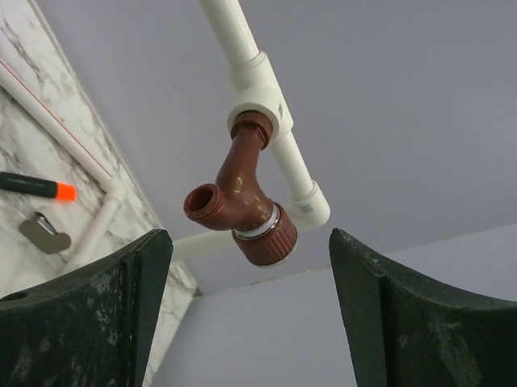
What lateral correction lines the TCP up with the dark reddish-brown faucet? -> Left by 0.007m
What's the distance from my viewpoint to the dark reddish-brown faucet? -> 0.159m
